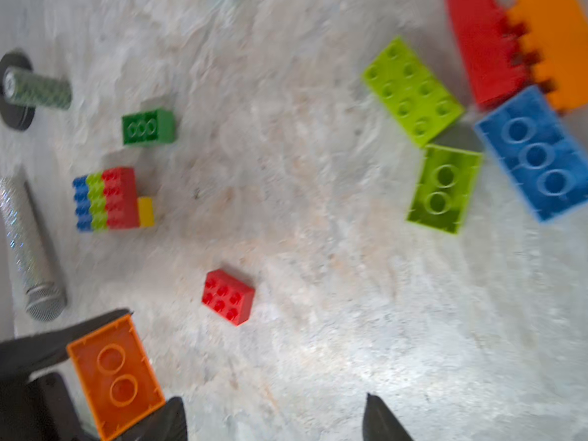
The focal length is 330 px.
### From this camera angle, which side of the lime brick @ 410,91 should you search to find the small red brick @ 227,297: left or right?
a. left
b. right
a.

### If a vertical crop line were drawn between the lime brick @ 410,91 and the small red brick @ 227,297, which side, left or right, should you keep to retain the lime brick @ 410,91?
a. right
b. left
a.

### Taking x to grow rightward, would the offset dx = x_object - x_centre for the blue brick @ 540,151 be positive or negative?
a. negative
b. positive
b.

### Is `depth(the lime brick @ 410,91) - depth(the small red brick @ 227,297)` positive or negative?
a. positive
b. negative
b.

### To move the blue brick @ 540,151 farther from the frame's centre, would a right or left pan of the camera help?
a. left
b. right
a.

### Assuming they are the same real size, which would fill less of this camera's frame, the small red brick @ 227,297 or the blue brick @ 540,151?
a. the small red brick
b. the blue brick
a.

